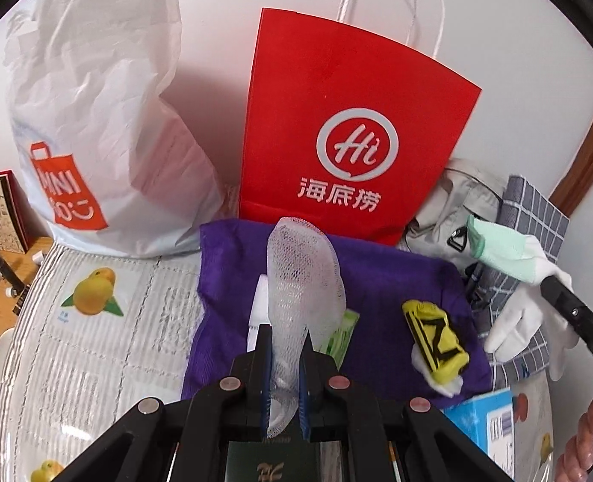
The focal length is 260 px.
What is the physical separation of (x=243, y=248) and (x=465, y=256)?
326mm

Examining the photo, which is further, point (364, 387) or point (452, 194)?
point (452, 194)

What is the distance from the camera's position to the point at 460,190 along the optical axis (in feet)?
1.008

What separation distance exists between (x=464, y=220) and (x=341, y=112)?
248 mm

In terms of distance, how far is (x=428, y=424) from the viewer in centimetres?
5.3

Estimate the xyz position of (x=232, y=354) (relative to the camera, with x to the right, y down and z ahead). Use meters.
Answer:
(-0.055, 0.099, 0.210)

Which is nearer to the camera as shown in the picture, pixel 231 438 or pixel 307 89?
pixel 231 438

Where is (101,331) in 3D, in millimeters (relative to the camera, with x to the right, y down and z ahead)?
(-205, 90, 208)

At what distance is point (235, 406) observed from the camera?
0.068m

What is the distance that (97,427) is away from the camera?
0.473 feet

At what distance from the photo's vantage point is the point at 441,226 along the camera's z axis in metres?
0.349

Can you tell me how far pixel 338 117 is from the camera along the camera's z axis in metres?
0.226

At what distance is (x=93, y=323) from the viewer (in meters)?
0.209

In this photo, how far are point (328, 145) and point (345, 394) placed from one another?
22.9 centimetres

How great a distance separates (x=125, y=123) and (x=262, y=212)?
20.0cm

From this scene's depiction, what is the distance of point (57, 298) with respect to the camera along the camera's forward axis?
20.8 cm

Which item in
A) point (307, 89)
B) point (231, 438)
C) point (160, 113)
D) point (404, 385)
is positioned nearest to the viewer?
point (231, 438)

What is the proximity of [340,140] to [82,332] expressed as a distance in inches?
13.24

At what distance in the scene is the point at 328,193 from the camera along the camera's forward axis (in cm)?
29.4

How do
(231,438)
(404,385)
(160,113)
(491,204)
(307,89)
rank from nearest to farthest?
(231,438) → (160,113) → (307,89) → (404,385) → (491,204)

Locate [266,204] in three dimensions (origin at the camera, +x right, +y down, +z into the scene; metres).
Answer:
(-0.035, -0.044, 0.311)

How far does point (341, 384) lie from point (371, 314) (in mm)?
240

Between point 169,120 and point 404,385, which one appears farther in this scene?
point 404,385
